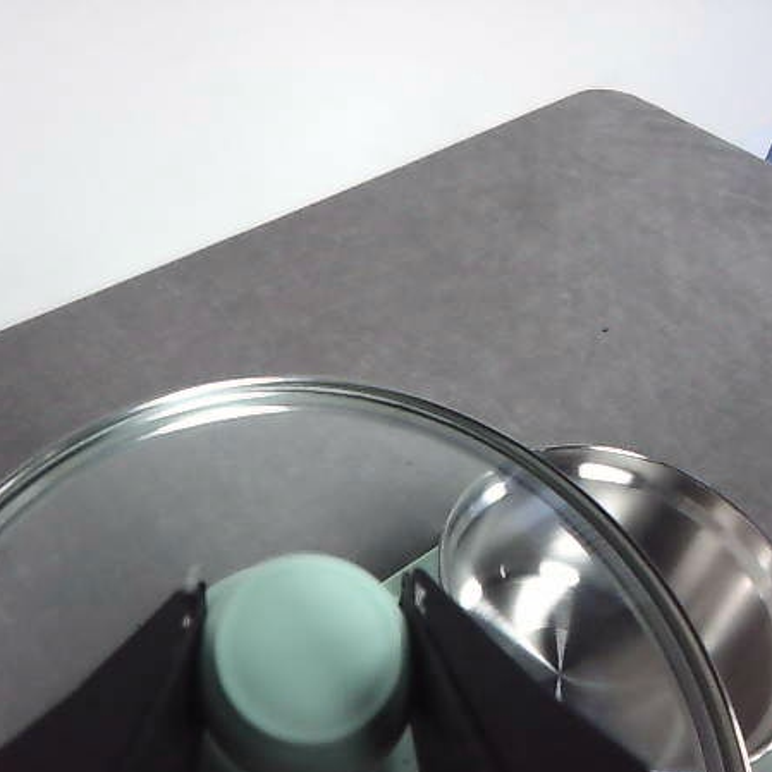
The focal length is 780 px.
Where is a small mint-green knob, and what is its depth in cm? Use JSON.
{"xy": [305, 635], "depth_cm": 10.6}
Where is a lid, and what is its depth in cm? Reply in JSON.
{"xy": [38, 563], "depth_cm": 15.4}
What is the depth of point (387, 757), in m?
0.104
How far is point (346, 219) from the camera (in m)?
0.760
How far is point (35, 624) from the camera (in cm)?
14.9
